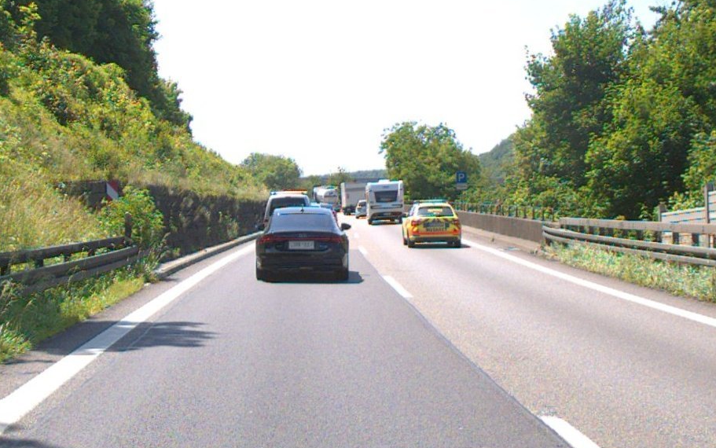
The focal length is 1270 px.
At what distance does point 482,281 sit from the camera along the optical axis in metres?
24.6

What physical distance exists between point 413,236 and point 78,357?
30420 millimetres

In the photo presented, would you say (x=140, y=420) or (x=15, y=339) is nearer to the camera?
(x=140, y=420)

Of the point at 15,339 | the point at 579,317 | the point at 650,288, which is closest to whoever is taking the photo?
the point at 15,339

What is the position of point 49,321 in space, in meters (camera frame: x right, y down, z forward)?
(-3.67, 1.11, 14.92)

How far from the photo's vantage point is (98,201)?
27112 millimetres

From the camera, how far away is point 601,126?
49.0 meters

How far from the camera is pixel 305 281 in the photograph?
24.5 m

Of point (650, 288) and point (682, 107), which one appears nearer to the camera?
point (650, 288)

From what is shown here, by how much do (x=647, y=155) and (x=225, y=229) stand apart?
50.4 feet

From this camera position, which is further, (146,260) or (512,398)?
(146,260)

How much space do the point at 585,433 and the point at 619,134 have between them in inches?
1498

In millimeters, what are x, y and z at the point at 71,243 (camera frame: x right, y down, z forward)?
(-5253, 339, 22954)

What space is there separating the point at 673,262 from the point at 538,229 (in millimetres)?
17156

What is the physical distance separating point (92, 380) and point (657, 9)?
46.4 m

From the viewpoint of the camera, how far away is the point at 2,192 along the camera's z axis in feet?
64.7

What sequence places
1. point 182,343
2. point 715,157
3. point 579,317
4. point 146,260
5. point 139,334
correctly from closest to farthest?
point 182,343, point 139,334, point 579,317, point 146,260, point 715,157

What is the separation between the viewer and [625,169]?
4637cm

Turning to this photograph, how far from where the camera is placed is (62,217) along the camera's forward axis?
24.3m

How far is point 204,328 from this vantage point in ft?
50.6

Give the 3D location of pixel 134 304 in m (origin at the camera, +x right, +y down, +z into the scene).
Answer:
(-3.41, 1.17, 19.16)

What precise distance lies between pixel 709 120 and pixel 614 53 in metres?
6.69

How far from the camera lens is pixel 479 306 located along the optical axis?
1885cm
